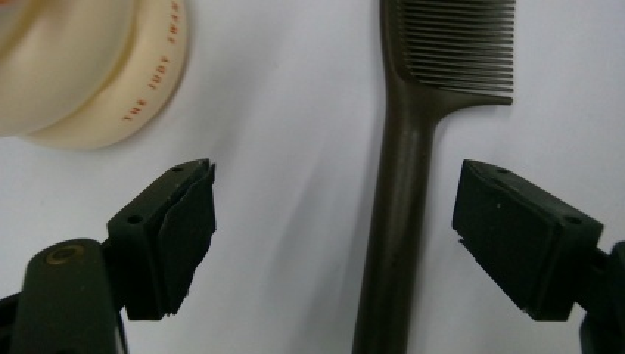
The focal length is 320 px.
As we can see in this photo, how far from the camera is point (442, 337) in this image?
122 millimetres

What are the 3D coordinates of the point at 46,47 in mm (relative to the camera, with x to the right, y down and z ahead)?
(-76, -37, 91)

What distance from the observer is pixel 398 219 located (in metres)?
0.119

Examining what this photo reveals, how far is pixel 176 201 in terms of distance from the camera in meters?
0.078

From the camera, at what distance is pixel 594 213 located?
115 mm

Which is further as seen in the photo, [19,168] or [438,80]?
[19,168]

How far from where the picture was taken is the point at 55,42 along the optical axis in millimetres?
92

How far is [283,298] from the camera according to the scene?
5.29 inches

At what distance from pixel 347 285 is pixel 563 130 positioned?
101 mm

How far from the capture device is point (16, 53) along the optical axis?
88 mm

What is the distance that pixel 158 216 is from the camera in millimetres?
71

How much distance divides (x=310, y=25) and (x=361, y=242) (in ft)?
0.312

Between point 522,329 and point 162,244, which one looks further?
point 522,329

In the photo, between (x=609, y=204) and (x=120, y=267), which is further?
(x=609, y=204)

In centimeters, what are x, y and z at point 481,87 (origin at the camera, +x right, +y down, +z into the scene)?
(6.4, -3.4, 12.2)

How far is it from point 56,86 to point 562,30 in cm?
17.9

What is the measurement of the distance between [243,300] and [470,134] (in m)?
0.115

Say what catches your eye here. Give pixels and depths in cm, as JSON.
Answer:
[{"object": "dark comb", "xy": [401, 192], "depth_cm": 11.9}]
